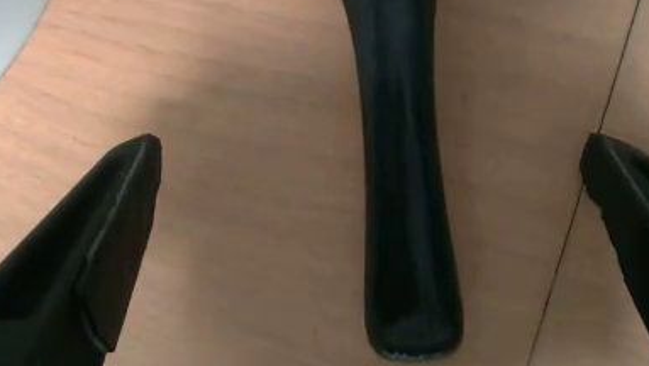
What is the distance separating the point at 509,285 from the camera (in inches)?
5.31

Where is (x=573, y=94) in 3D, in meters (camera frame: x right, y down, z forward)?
(0.062, -0.022, 0.137)

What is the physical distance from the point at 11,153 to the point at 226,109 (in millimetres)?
58

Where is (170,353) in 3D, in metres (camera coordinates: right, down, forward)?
(-0.038, 0.042, 0.138)

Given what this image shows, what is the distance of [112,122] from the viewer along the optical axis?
0.146 meters

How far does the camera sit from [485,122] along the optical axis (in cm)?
13.7

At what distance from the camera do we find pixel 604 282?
0.133m

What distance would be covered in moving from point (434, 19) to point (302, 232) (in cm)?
6.0

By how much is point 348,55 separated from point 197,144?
45 millimetres

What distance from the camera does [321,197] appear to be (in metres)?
0.139

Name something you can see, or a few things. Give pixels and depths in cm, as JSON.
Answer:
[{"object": "black utensil handle", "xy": [405, 119], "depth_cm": 12.1}]

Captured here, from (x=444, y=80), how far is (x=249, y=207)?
0.191 feet

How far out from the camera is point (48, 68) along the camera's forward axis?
0.146 meters

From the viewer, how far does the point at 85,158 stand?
145 millimetres

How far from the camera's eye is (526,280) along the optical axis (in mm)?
135
